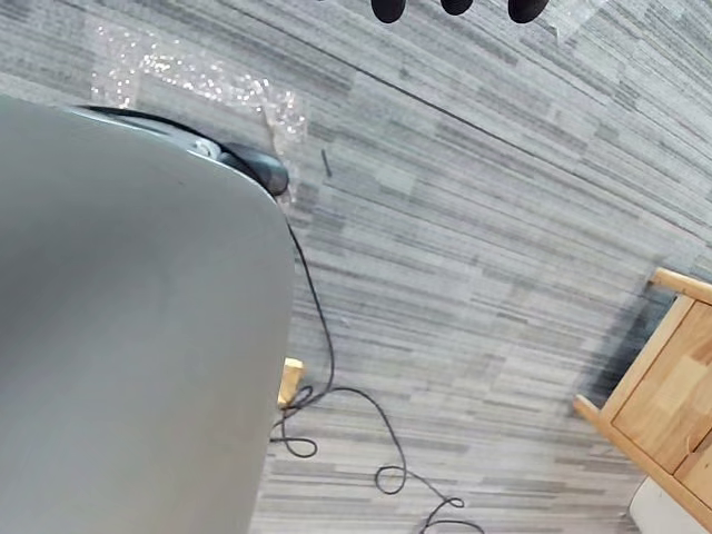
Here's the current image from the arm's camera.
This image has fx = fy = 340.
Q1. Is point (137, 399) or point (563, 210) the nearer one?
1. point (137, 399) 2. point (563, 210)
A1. 1. point (137, 399)

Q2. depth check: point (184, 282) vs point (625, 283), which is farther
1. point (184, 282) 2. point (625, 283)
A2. 2. point (625, 283)

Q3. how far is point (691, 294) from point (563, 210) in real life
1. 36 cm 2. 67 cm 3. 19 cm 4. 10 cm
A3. 1. 36 cm

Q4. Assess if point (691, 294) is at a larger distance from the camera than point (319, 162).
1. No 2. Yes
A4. 2. Yes

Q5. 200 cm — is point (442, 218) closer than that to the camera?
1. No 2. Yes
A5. 2. Yes

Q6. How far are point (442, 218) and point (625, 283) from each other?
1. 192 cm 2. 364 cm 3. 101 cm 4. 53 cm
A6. 4. 53 cm

